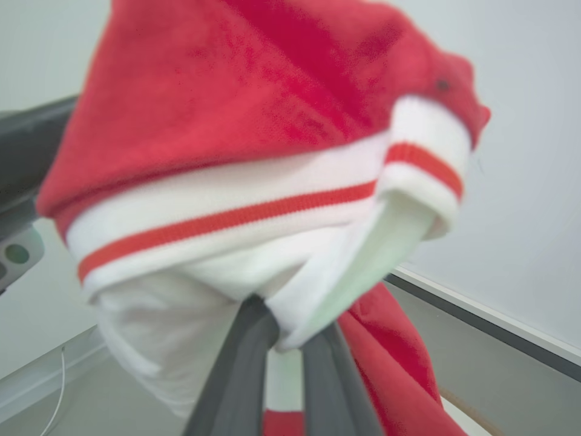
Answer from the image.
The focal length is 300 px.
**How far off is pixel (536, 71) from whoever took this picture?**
around 39.3 cm

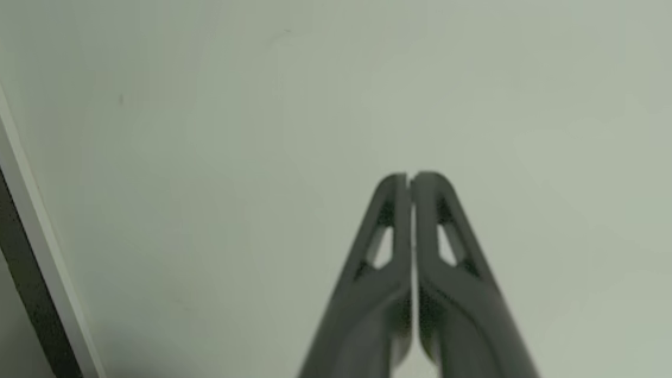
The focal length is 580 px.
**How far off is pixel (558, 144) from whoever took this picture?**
around 59.7 cm

